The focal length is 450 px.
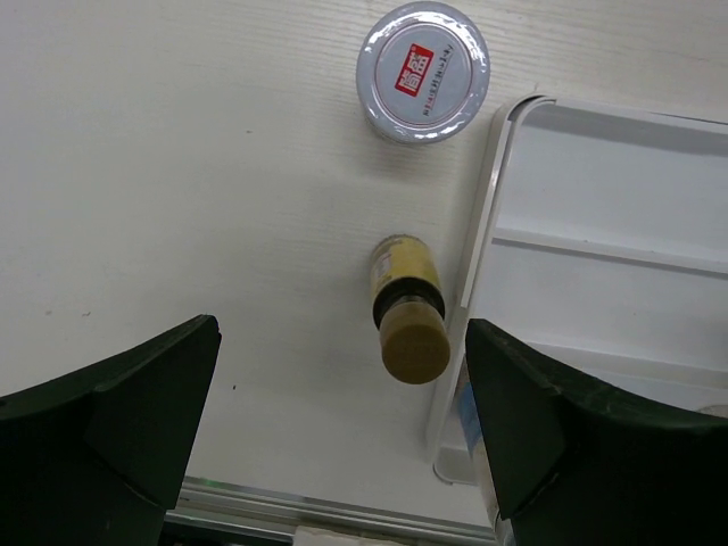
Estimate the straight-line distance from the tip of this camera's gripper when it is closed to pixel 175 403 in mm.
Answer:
55

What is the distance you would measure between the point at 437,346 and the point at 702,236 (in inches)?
9.58

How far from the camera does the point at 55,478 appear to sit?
0.073 meters

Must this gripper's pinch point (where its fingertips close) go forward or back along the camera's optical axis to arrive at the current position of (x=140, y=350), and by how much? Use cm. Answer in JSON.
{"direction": "back", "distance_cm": 4.0}

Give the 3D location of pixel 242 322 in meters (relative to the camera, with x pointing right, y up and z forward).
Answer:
(-0.087, -0.035, 0.344)

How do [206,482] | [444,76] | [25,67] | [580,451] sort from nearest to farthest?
[580,451], [444,76], [25,67], [206,482]

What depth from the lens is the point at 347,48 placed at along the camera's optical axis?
0.286 metres

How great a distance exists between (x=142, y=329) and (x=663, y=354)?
1.300ft

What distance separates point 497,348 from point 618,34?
0.875 ft

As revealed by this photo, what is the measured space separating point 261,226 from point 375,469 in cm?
22.2

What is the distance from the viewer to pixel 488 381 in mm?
123

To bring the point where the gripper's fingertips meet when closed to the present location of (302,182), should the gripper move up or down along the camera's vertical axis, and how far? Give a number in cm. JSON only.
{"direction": "up", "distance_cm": 8.3}

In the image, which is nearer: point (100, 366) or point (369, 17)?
point (100, 366)

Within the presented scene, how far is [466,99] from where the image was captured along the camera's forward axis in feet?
0.670

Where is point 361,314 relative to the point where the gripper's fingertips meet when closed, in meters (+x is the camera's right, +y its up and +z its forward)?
(0.010, -0.011, 0.187)

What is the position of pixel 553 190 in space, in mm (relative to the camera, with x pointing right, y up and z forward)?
(132, 58, 296)

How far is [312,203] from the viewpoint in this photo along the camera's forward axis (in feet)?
1.035

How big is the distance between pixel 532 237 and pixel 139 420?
27.3 centimetres

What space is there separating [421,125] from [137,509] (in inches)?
7.21

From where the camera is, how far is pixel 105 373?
94 mm

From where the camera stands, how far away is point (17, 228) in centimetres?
33.3

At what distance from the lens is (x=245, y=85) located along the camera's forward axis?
0.972 ft

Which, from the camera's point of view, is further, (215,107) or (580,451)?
(215,107)

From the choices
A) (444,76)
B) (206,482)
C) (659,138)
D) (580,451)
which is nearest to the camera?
(580,451)

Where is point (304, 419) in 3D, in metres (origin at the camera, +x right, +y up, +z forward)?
(-0.042, -0.116, 0.365)

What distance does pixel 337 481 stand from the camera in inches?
14.98

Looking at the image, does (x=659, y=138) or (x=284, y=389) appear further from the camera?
(x=284, y=389)
